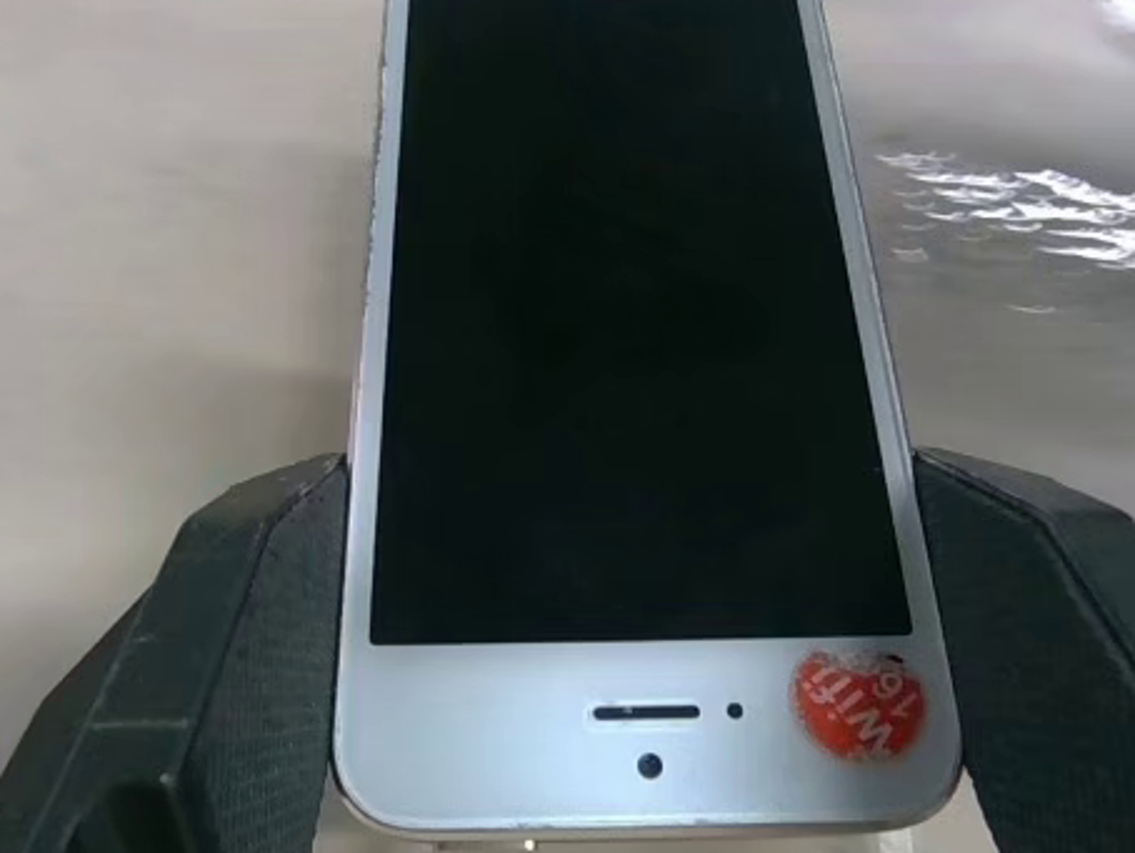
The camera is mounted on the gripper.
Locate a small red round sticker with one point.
(858, 706)
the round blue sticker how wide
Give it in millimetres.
Not in view
